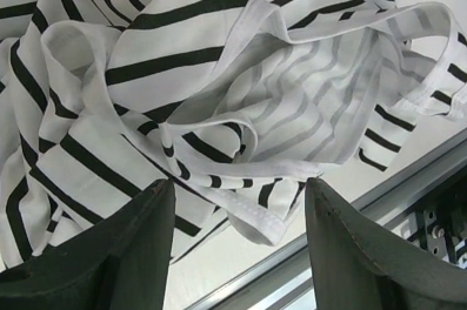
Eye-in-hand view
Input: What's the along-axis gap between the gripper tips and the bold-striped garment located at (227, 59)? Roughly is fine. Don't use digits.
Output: six centimetres
